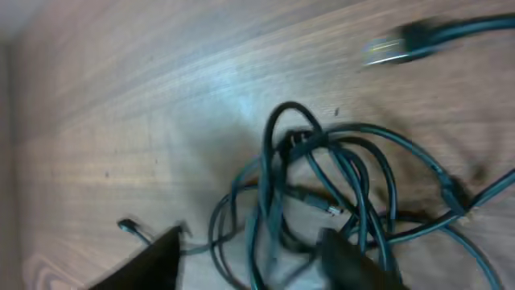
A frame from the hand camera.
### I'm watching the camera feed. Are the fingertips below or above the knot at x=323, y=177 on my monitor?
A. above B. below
B

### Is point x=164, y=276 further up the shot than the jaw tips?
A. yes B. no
B

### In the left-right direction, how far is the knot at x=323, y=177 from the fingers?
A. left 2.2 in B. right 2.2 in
B

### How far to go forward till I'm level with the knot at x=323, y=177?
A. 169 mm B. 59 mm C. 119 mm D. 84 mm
C

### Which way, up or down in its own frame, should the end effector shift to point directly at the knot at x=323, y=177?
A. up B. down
B

